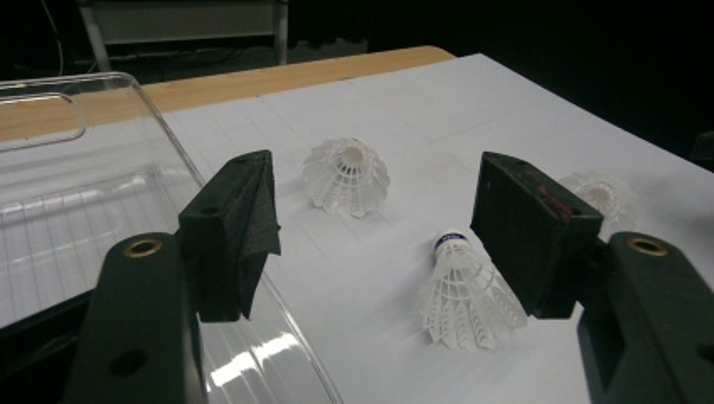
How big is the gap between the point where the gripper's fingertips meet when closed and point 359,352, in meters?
0.131

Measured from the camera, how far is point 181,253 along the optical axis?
7.3 centimetres

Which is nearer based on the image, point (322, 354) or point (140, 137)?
point (322, 354)

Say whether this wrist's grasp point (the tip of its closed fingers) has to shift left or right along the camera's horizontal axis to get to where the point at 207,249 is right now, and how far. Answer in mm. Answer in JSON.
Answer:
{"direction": "left", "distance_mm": 35}

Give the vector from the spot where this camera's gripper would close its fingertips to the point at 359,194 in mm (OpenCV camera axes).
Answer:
(-3, -2, 191)

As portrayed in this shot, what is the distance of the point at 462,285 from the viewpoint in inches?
9.20

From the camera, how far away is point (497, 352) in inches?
8.59

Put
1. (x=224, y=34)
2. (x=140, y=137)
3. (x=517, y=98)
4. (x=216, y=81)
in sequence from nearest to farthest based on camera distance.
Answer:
(x=140, y=137)
(x=216, y=81)
(x=517, y=98)
(x=224, y=34)

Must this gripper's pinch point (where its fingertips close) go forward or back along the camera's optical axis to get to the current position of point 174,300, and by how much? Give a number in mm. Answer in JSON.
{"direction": "back", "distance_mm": 48}

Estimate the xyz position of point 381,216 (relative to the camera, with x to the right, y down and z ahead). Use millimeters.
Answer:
(19, 11, 289)

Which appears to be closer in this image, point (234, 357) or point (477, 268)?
point (234, 357)

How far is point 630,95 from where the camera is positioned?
579mm

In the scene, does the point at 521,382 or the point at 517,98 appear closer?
the point at 521,382

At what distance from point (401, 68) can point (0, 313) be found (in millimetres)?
527

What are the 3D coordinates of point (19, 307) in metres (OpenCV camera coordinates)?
(-0.177, 0.055, 0.191)

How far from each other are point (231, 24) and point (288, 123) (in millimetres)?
1418

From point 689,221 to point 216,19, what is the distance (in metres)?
1.623

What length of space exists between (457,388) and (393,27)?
1368 mm

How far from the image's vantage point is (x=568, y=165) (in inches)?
15.58

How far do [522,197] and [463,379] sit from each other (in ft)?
0.500

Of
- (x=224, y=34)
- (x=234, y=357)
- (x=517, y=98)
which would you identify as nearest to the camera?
(x=234, y=357)

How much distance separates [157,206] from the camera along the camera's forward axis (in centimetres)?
25.8

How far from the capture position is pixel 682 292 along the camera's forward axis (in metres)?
0.060

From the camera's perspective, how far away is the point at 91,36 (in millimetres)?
1249

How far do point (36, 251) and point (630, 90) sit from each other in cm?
75.5

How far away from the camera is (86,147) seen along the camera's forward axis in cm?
28.4

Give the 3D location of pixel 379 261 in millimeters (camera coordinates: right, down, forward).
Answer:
(15, 41, 254)
